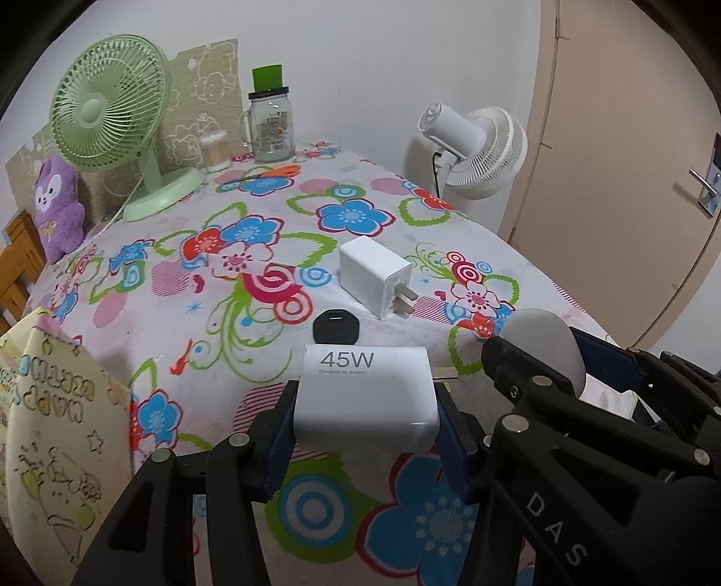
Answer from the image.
Depth to pixel (x=203, y=245), please. No need to be exact.
Answer: about 253 millimeters
Is pixel (x=460, y=431) out past 40 millimeters from the camera?
Answer: yep
How far away from the viewer does pixel (x=541, y=264) sit? No need to be exact.
Answer: about 1047 millimeters
